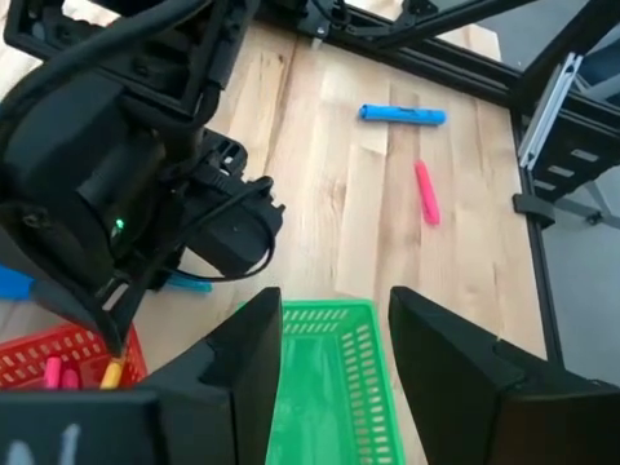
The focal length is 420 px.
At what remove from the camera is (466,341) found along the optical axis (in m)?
0.074

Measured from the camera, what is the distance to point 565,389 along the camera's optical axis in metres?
0.058

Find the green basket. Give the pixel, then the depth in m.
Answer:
(328, 375), 0.359 m

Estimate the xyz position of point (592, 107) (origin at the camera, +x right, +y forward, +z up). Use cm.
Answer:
(44.9, 67.2, 19.9)

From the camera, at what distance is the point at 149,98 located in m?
0.163

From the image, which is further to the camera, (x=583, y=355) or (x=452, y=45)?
(x=583, y=355)

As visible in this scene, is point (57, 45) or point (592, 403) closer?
point (592, 403)

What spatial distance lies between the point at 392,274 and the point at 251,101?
253mm

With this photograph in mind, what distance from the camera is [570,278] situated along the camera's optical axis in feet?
5.722

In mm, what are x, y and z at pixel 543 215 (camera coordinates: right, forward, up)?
(297, 537, 22)

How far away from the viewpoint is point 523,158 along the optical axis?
1.913 feet

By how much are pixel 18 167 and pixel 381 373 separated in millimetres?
274

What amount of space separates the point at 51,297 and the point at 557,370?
0.794ft

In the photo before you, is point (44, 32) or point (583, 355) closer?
point (44, 32)

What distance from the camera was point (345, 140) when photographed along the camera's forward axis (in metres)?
0.501

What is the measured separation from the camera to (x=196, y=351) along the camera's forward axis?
0.227 feet

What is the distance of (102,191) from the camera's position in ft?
0.517

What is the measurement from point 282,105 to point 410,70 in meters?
0.218
